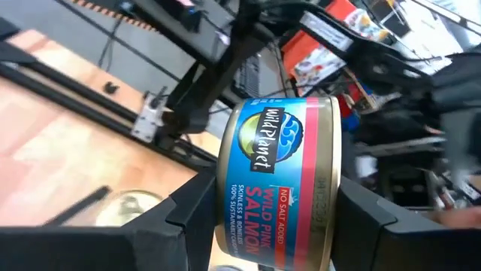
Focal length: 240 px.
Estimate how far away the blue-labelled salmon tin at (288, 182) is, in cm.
8.6
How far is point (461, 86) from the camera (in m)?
0.258
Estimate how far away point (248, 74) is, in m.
1.112
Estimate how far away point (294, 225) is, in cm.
8.6
